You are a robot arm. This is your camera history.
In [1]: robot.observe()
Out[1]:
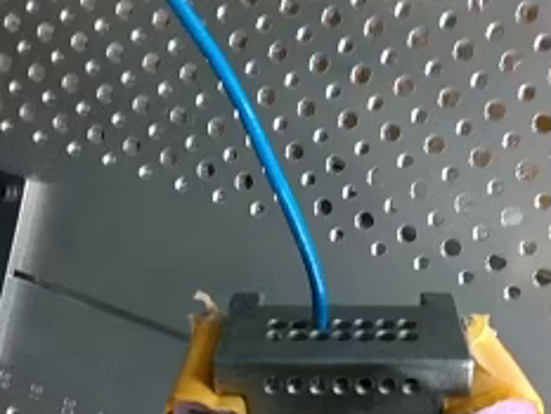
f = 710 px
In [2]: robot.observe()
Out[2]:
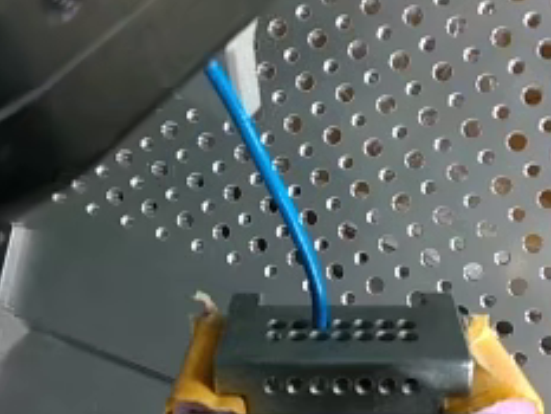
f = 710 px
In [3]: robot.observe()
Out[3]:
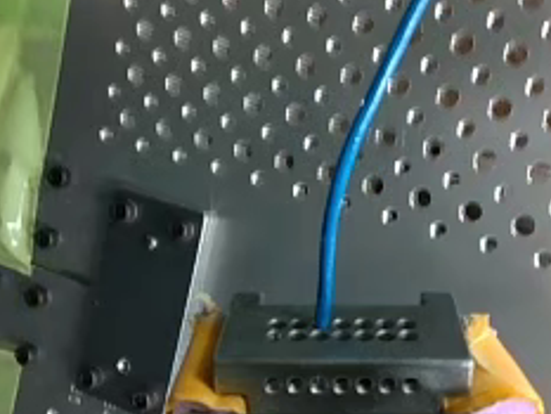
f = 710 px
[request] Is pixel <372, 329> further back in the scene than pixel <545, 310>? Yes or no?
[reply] No.
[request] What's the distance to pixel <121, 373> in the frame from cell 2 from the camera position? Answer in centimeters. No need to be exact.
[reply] 37 cm.
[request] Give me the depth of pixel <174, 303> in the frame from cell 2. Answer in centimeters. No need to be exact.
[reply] 36 cm.
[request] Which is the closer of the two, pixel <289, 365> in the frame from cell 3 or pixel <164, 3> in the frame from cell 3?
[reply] Pixel <289, 365> in the frame from cell 3.
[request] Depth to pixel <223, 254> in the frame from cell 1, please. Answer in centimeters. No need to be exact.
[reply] 34 cm.
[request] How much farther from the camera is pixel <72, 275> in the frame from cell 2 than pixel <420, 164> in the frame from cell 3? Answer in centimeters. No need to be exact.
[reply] 10 cm.
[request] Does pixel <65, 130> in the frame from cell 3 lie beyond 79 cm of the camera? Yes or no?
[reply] No.
